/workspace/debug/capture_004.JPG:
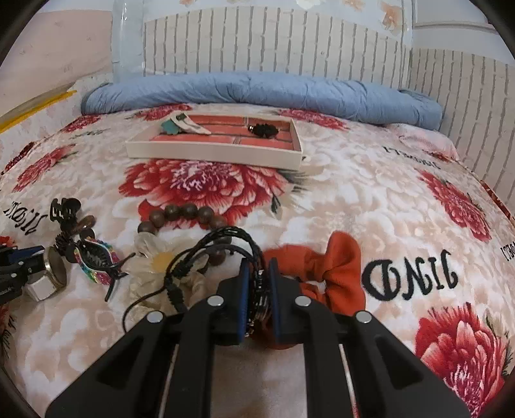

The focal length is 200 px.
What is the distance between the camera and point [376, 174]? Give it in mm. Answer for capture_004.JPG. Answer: approximately 335 mm
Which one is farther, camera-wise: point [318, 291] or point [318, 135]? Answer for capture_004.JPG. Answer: point [318, 135]
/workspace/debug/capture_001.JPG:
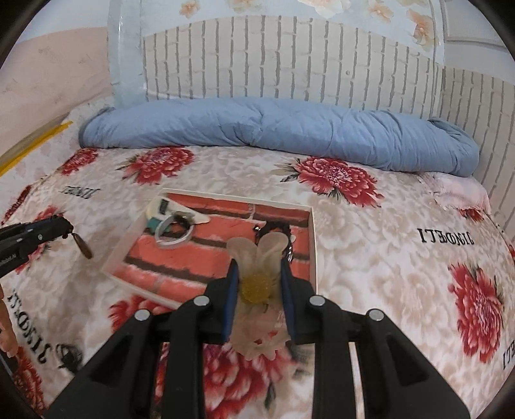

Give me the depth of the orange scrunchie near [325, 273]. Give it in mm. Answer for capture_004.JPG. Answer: approximately 125 mm
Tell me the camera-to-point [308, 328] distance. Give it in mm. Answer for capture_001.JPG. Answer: approximately 64 mm
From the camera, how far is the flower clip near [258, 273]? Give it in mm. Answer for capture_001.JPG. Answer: approximately 111 mm
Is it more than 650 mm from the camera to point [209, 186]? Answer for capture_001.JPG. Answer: no
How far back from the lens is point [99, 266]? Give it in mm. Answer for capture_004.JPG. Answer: approximately 129 mm
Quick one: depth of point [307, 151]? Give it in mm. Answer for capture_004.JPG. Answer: approximately 389 mm
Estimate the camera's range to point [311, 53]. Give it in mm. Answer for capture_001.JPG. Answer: approximately 741 mm
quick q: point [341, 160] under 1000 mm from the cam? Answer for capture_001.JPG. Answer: yes
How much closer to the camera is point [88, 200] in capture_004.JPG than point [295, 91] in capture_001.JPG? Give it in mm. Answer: 670 mm
